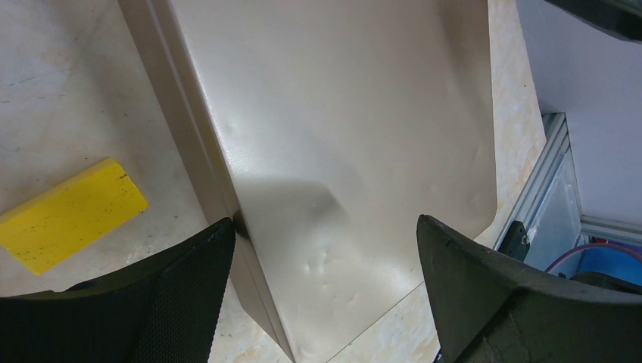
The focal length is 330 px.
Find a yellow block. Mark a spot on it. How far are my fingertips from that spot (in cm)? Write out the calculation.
Where the fingertips would meet: at (326, 224), depth ≈ 14.9 cm
Yellow block: at (70, 215), depth ≈ 13.5 cm
Forward = object depth − fingertip depth = 13.5 − 14.9 = -1.4 cm
Right of the fingertips ≈ -10.7 cm
Down from the fingertips ≈ -0.5 cm
Straight-line distance = √(forward² + right² + down²) = √((-1.4)² + (-10.7)² + (-0.5)²) = 10.8 cm
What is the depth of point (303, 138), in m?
0.15
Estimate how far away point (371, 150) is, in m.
0.17
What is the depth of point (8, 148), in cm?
13.9
